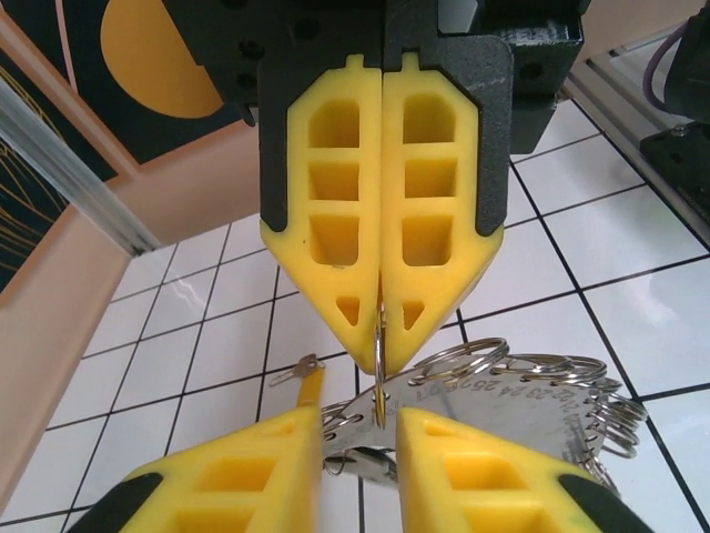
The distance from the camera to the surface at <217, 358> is 48.1 cm.
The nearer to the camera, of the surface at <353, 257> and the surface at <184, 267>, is the surface at <353, 257>.
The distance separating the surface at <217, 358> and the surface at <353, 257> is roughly 41.3 cm.
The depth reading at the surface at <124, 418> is 47.5 cm.
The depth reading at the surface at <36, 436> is 51.6 cm.
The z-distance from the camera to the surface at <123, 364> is 54.1 cm.
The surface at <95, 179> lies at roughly 70.6 cm from the camera.
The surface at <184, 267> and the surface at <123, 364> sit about 16.2 cm from each other.
